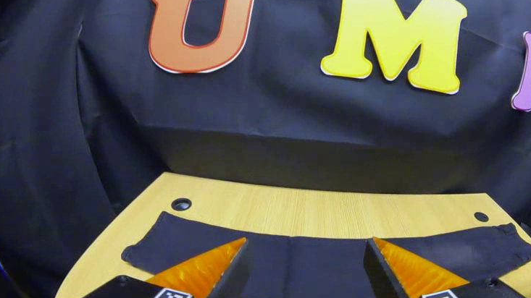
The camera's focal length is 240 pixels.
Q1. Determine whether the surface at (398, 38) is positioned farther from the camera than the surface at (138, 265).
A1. yep

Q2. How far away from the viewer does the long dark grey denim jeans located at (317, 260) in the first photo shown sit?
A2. The depth is 34.1 cm.

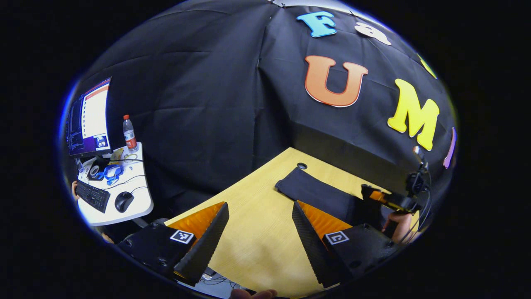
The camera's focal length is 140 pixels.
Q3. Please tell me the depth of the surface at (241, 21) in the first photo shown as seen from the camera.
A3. 40.9 cm.

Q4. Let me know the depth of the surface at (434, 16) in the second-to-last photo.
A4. That's 31.1 cm.

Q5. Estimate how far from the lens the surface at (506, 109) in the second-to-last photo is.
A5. 34.6 cm, roughly.

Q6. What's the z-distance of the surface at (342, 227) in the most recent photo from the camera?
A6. I'd say 8.3 cm.

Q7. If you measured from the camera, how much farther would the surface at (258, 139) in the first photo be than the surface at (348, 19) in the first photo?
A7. Estimated 13.7 cm.

